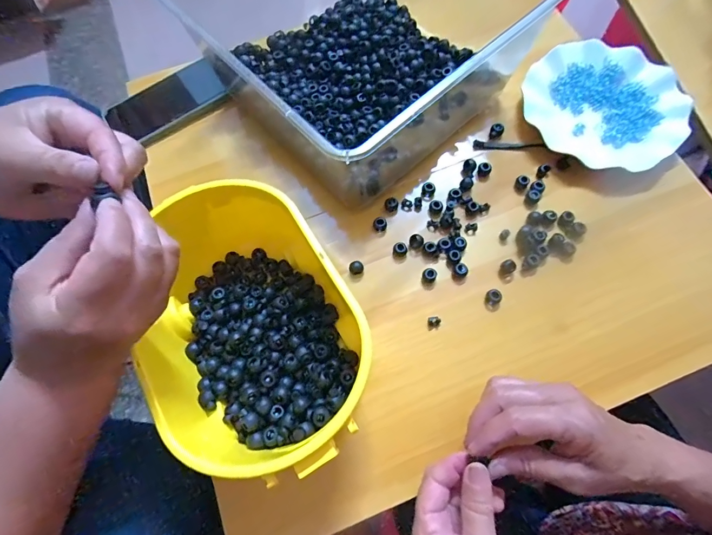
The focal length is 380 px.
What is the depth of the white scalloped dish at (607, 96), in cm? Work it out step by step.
Edges: (523, 105), (693, 105)
Real span ≈ 20.5 cm
Span in the image = 693 - 523 = 170 px
Depth = focal length · real span / span in the image = 380 · 20.5 / 170 = 45.8 cm
